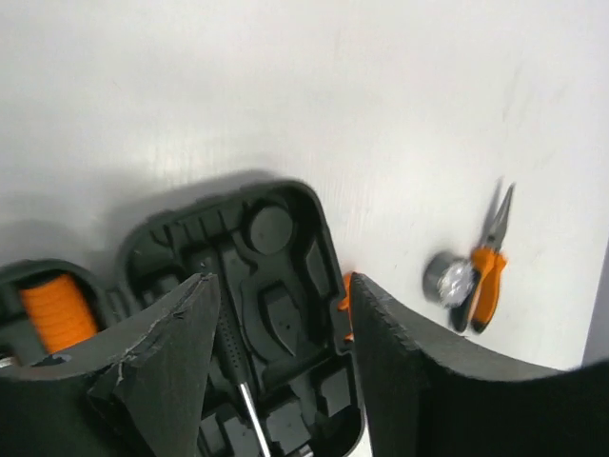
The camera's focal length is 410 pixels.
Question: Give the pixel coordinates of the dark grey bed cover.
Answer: Not found.

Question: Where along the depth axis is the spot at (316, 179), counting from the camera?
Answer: 32.8 centimetres.

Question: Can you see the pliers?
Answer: Yes.

